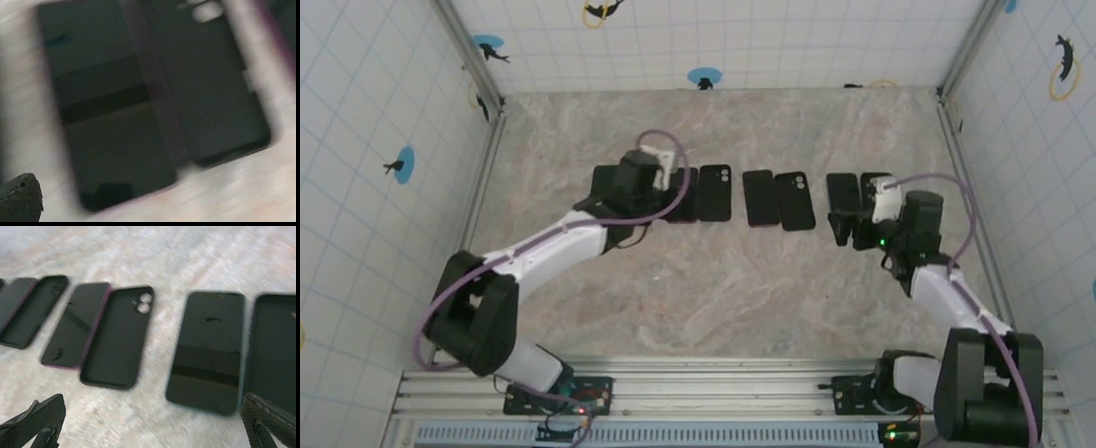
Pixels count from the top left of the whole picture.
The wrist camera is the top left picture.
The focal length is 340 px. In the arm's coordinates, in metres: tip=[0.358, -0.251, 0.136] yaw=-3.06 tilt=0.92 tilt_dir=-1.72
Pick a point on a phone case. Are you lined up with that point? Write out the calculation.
Phone case: at (206, 66)
Spot straight below the gripper: (142, 207)
Gap right in the picture ≈ 0.041 m
Gap up in the picture ≈ 0.100 m
Picture right, in the arm's axes = (cos(yaw), sin(yaw)) = (cos(-3.06), sin(-3.06)) = (-0.997, -0.082)
Picture up, in the arm's axes = (-sin(yaw), cos(yaw)) = (0.082, -0.997)
Move = gap right × picture right + gap up × picture up = 0.041 × (-0.997, -0.082) + 0.100 × (0.082, -0.997) = (-0.033, -0.103) m
New position = tip + move = (0.358, -0.251) + (-0.033, -0.103) = (0.325, -0.354) m
Distance to move = √((-0.033)² + (-0.103)²) = 0.108 m
Lined up (within 0.02 m)? 0.108 ≥ 0.02, so no
